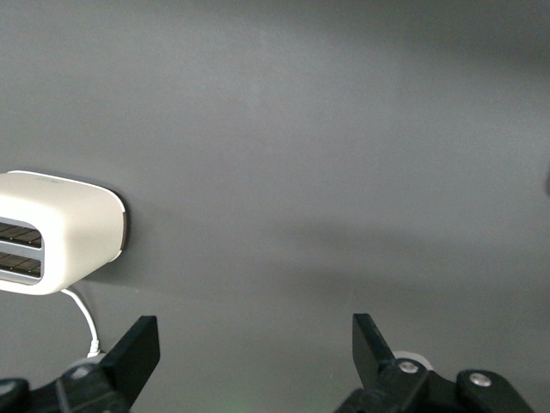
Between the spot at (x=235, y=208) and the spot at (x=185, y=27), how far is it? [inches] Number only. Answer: 11
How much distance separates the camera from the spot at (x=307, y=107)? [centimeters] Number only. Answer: 52
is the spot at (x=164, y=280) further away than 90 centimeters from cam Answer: No.
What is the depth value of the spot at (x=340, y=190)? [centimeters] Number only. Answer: 54
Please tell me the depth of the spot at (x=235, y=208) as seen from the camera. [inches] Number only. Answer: 22
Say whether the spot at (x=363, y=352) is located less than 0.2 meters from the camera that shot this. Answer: Yes.
